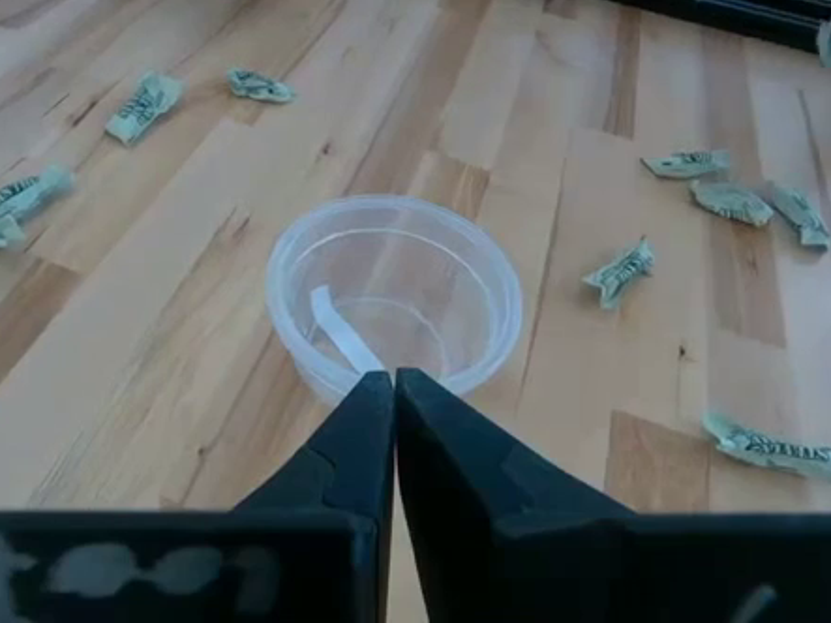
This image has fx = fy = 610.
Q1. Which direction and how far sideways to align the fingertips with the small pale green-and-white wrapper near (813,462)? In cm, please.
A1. right by 19.7

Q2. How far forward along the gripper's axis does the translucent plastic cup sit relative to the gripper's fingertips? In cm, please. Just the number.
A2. 19.9

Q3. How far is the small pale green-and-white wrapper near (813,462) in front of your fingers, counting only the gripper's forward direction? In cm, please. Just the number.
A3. 12.9

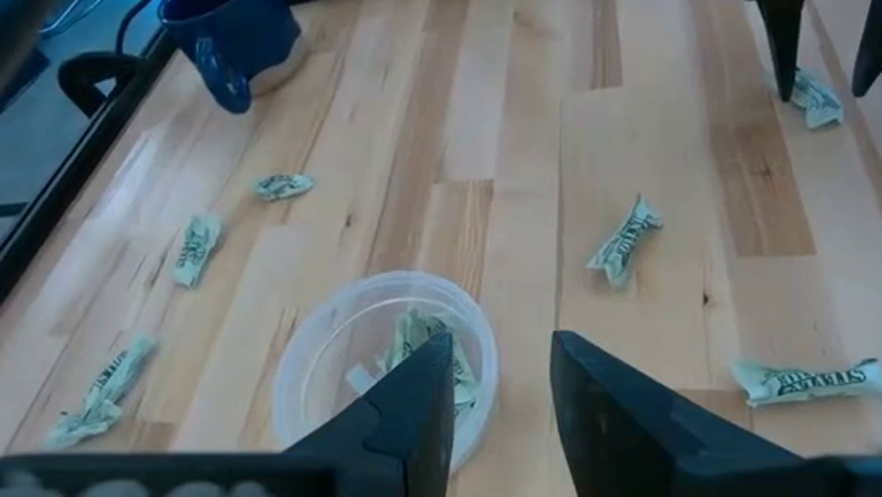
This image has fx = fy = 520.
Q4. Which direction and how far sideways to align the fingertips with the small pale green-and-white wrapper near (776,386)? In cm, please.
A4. right by 12.8

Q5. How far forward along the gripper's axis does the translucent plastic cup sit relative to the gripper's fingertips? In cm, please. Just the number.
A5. 14.5

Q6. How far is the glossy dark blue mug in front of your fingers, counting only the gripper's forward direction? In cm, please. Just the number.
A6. 38.0

